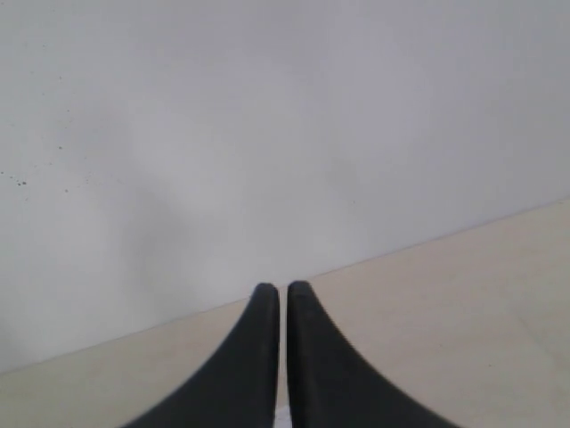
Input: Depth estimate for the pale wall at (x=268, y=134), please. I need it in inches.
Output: about 26.2 inches
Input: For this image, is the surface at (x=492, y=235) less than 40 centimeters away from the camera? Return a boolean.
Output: false
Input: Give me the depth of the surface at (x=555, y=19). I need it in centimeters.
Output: about 57.7 centimeters
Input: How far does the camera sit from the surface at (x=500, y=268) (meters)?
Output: about 0.567 meters
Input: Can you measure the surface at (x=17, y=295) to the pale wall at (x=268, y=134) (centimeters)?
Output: about 55.9 centimeters
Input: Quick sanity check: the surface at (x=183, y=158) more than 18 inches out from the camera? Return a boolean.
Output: true
